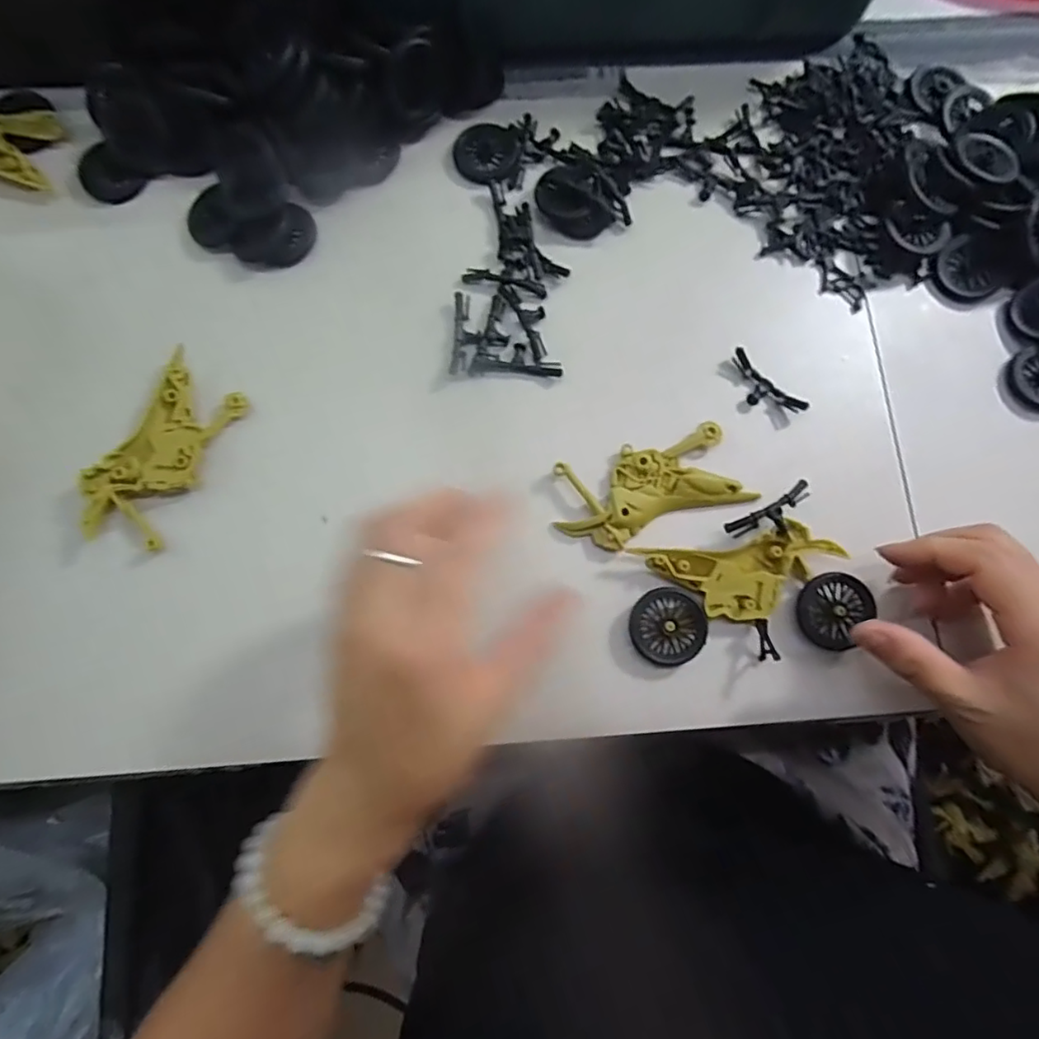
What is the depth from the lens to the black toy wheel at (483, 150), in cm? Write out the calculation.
Edges: (451, 153), (522, 153)
Physical size across the line of sight ≈ 4.2 cm
Size in pixels = 522 - 451 = 71 px
Focal length ≈ 580 px
Depth = focal length * physical size / size in pixels = 580 * 4.2 / 71 = 34.3 cm
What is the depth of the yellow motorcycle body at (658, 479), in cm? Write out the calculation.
Edges: (557, 530), (735, 480)
Physical size across the line of sight ≈ 9.7 cm
Size in pixels = sqrt((735 - 557)^2 + (530 - 480)^2) = 185 px
Depth = focal length * physical size / size in pixels = 580 * 9.7 / 185 = 30.4 cm
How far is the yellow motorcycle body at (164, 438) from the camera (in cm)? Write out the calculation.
Edges: (190, 373), (86, 539)
Physical size across the line of sight ≈ 10.2 cm
Size in pixels = sqrt((190 - 86)^2 + (539 - 373)^2) = 196 px
Depth = focal length * physical size / size in pixels = 580 * 10.2 / 196 = 30.2 cm
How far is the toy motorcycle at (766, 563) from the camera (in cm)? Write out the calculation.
Edges: (628, 615), (876, 615)
Physical size across the line of sight ≈ 12.5 cm
Size in pixels = 876 - 628 = 248 px
Depth = focal length * physical size / size in pixels = 580 * 12.5 / 248 = 29.2 cm
